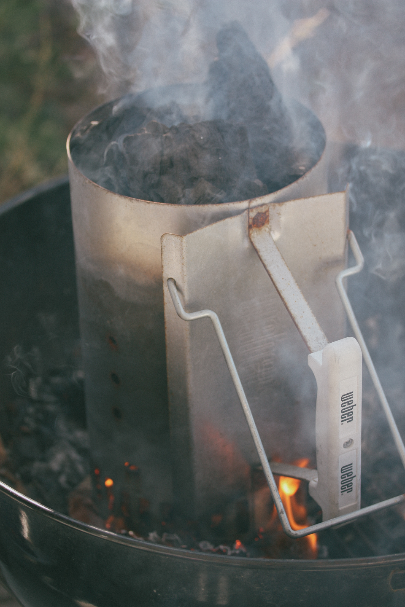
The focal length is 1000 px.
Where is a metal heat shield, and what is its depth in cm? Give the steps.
Location: (251, 345)
Endpoints: (200, 515), (285, 202)
Span in the image = √((285 - 200)² + (515 - 202)²) = 324 px
True span ≈ 22.0 cm
Distance = focal length · true span / span in the image = 1000 · 22.0 / 324 = 67.9 cm
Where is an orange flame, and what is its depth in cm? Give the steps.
Location: (295, 507)
Endpoints: (294, 462), (314, 558)
Span in the image = √((314 - 294)² + (558 - 462)²) = 98 px
True span ≈ 7.3 cm
Distance = focal length · true span / span in the image = 1000 · 7.3 / 98 = 74.5 cm
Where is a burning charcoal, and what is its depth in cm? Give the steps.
Location: (252, 104)
Endpoints: (221, 29), (285, 184)
Span in the image = √((285 - 221)² + (184 - 29)²) = 168 px
True span ≈ 12.2 cm
Distance = focal length · true span / span in the image = 1000 · 12.2 / 168 = 72.6 cm
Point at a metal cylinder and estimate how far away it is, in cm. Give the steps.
Location: (140, 318)
Endpoints: (103, 512), (179, 90)
Span in the image = √((179 - 103)² + (512 - 90)²) = 429 px
True span ≈ 30.0 cm
Distance = focal length · true span / span in the image = 1000 · 30.0 / 429 = 69.9 cm
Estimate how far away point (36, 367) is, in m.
0.896
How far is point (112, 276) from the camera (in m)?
0.688
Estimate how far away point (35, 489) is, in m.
0.833
